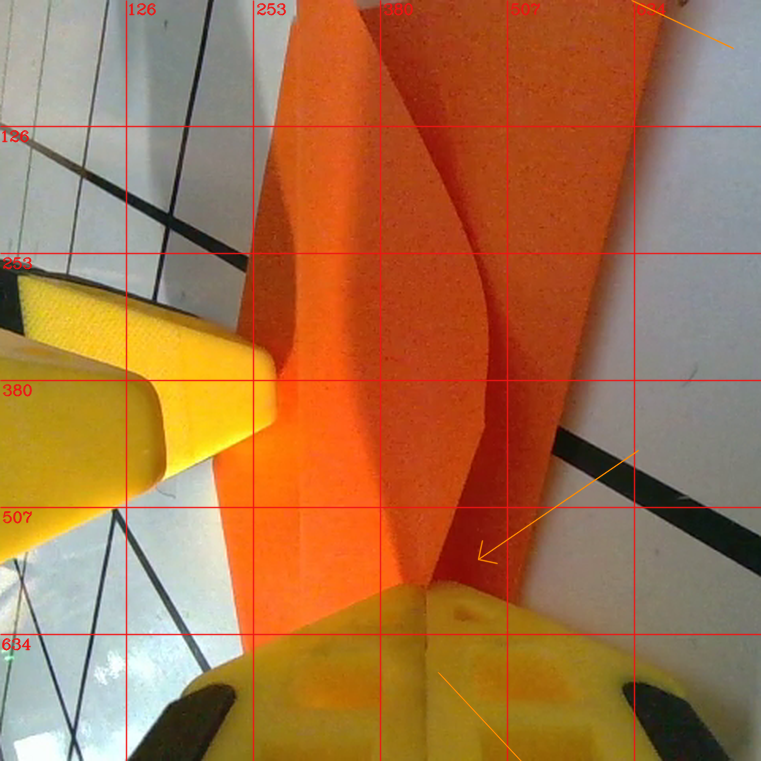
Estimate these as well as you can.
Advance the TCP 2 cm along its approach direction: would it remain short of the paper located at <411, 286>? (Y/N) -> Y.
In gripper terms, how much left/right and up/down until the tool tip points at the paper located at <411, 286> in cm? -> left: 0.2, up: 4.1
